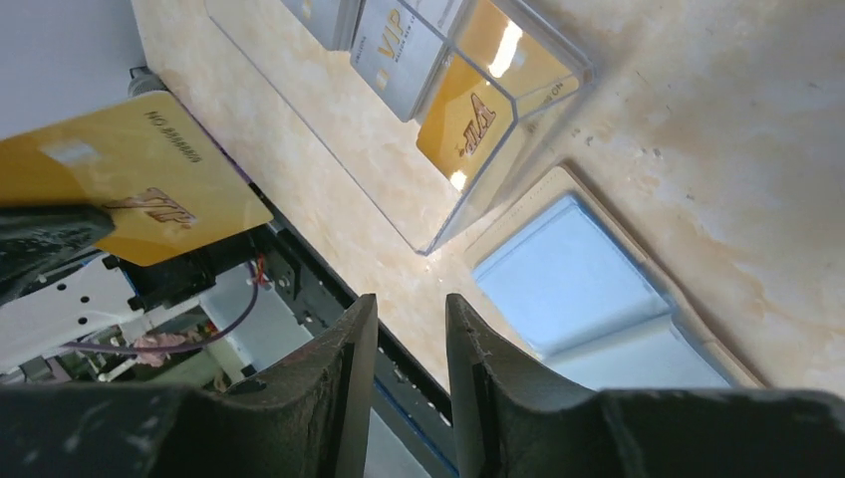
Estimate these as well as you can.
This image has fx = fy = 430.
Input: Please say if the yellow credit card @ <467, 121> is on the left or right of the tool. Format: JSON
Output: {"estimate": "right"}
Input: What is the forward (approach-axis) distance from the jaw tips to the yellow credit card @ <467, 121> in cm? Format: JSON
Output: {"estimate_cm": 9.8}
